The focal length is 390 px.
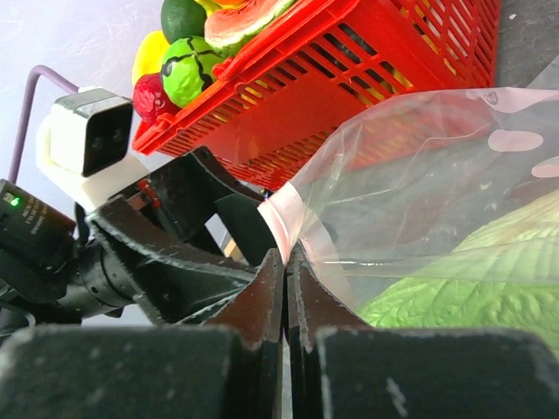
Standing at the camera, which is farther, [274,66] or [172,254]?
[274,66]

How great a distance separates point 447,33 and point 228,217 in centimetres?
24.0

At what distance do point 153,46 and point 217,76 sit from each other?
26.8 centimetres

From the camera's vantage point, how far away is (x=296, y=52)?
0.30 m

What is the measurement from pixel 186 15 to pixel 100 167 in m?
0.27

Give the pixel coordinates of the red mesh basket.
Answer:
(380,74)

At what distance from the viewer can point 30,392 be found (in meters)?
0.03

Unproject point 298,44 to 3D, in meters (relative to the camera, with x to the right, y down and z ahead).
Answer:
(0.014, -0.120, 0.286)

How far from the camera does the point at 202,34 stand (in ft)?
1.46

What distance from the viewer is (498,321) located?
31.0cm

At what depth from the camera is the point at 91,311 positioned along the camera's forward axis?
0.944 feet

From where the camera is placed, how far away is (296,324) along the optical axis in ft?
0.27

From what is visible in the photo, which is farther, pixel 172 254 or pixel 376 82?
pixel 376 82

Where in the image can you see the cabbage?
[534, 274]

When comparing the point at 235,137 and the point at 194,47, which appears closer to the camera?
the point at 194,47

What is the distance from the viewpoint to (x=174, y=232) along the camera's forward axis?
0.849 feet

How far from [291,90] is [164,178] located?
159 mm

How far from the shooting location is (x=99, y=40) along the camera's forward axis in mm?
700

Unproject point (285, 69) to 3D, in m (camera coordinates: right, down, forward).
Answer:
(0.006, -0.118, 0.332)
